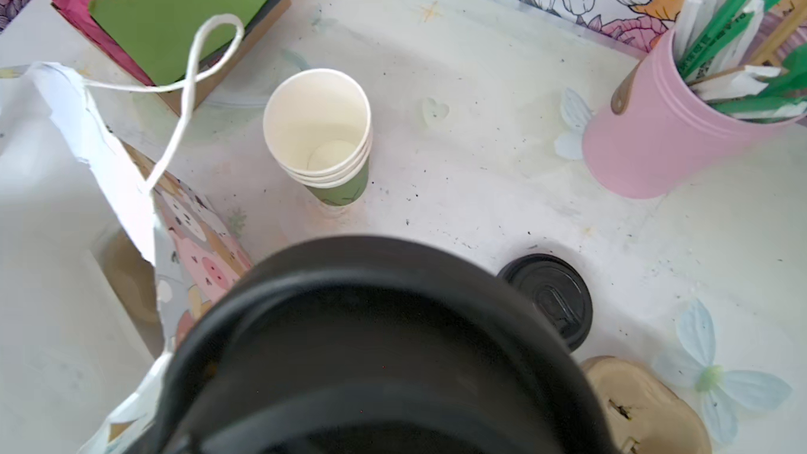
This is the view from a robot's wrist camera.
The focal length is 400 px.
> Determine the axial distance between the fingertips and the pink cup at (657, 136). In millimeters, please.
258 mm
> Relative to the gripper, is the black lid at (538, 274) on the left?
no
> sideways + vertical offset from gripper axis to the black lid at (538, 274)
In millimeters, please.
right by 160 mm / down by 147 mm
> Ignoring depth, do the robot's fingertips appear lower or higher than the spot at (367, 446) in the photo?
higher
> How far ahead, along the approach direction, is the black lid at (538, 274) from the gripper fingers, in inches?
9.3 in
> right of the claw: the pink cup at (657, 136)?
yes
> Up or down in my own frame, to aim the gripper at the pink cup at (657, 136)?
down
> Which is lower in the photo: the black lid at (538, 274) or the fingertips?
the fingertips
